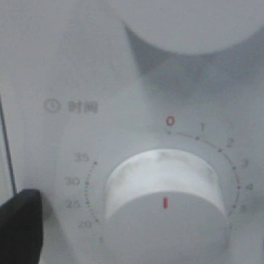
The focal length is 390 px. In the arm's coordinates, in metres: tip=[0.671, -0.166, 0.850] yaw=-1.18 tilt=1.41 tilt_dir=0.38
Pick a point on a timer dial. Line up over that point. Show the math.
Timer dial: pixel (166, 203)
Going straight down, the gripper lands at: (174, 249)
Offset right in the picture: about -0.005 m
Offset up in the picture: about -0.004 m
Picture right, in the arm's axes = (cos(yaw), sin(yaw)) = (cos(-1.18), sin(-1.18)) = (0.381, -0.925)
Picture up, in the arm's axes = (-sin(yaw), cos(yaw)) = (0.925, 0.381)
Move = offset right * picture right + offset up * picture up = -0.005 * (0.381, -0.925) + (-0.004) * (0.925, 0.381) = (-0.006, 0.003) m
New position = tip + move = (0.671, -0.166) + (-0.006, 0.003) = (0.665, -0.163) m
Length of the move = sqrt((-0.006)^2 + 0.003^2) = 0.007 m
Lined up before moving (within 0.02 m)? 0.007 < 0.02, so yes
